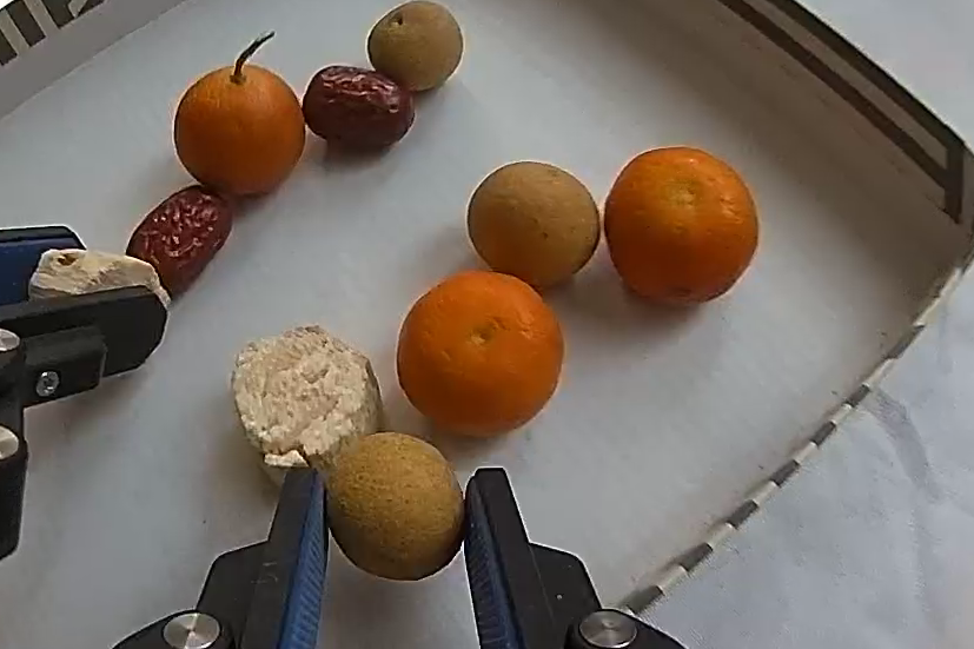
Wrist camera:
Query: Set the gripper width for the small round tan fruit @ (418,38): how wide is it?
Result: approximately 23 millimetres
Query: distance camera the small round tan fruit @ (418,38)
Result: approximately 173 millimetres
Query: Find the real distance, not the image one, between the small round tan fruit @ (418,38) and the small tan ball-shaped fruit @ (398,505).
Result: approximately 117 millimetres
